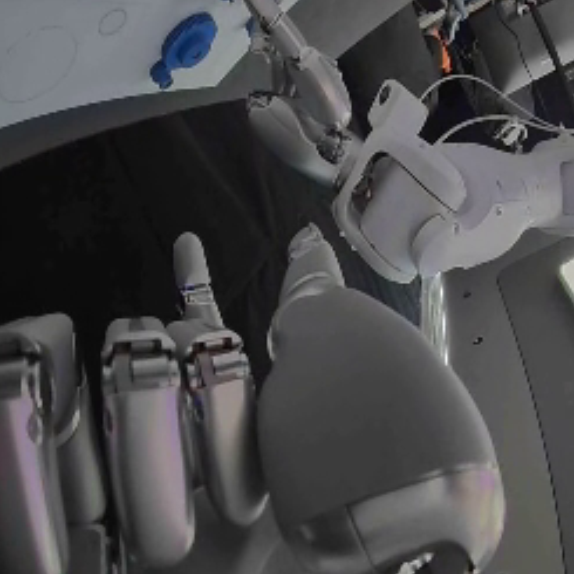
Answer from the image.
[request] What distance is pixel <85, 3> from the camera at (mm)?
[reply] Roughly 147 mm
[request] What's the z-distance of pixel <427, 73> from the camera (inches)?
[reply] Roughly 50.3 in
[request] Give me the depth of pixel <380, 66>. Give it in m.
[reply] Roughly 1.299 m
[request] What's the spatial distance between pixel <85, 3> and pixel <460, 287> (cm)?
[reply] Roughly 267.8 cm
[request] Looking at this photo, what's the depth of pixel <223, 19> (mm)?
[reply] Roughly 287 mm
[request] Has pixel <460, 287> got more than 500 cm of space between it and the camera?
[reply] No
